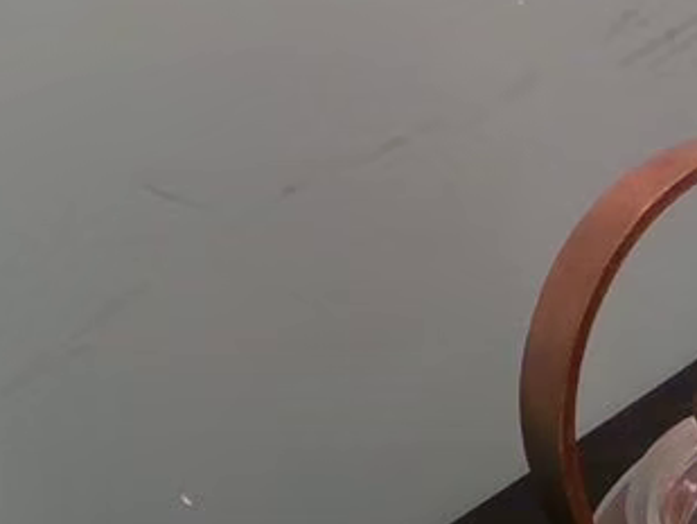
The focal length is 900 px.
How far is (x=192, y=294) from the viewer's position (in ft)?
1.356

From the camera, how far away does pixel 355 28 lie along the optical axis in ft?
1.286

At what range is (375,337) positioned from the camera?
43.6cm

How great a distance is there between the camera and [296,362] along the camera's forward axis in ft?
1.417

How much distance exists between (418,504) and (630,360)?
131mm

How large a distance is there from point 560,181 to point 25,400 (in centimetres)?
26.4

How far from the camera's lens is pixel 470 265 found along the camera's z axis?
43.3 cm

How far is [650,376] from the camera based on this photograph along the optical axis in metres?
0.470

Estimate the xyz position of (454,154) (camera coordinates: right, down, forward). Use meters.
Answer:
(0.050, -0.051, 0.416)

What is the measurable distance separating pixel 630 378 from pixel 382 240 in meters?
0.156

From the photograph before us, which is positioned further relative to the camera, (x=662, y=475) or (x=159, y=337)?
(x=159, y=337)

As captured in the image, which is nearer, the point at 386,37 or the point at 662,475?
the point at 662,475

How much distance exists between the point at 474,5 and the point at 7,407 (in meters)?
0.273

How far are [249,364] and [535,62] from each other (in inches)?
7.66

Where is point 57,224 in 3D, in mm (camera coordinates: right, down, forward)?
(-123, -17, 395)

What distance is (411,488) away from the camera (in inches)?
18.21

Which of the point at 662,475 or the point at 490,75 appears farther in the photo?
the point at 490,75

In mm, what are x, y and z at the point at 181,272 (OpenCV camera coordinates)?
(-73, 3, 409)

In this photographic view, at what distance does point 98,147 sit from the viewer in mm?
388

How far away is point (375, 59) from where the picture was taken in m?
0.397

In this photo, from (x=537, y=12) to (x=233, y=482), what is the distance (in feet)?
0.867
